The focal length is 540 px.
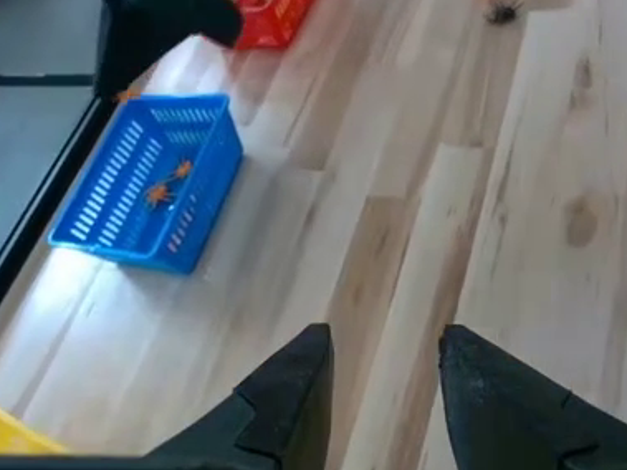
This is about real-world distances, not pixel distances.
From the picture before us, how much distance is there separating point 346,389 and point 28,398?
268 mm

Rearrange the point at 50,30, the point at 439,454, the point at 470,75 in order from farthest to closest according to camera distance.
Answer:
the point at 50,30 → the point at 470,75 → the point at 439,454

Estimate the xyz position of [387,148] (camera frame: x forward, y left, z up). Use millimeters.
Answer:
(427, -60, 69)

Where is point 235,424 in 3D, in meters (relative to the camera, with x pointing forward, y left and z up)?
(0.065, 0.009, -0.023)

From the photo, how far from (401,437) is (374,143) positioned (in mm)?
231

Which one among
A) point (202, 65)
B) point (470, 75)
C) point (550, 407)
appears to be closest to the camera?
point (550, 407)

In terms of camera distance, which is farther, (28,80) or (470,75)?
(28,80)

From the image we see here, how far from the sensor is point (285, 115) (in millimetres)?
490

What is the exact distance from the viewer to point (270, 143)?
47.9 centimetres

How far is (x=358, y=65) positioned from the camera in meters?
0.488

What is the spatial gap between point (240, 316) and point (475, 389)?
12.92 inches

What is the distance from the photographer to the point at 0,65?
270.7 cm

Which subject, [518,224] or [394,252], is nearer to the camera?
[518,224]

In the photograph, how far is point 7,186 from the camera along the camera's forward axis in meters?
2.166

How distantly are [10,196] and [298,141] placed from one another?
2.016m

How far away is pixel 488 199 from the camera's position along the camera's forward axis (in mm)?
370

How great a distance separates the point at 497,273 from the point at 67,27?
284.3 cm

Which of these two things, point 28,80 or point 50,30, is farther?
point 50,30

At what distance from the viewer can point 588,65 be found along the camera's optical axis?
1.298 feet

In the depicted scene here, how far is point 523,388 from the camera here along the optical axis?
7.4cm

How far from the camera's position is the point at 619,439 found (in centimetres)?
6.0

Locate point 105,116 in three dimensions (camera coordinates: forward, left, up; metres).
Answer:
(0.582, 0.219, 0.124)

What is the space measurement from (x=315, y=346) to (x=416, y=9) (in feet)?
1.563
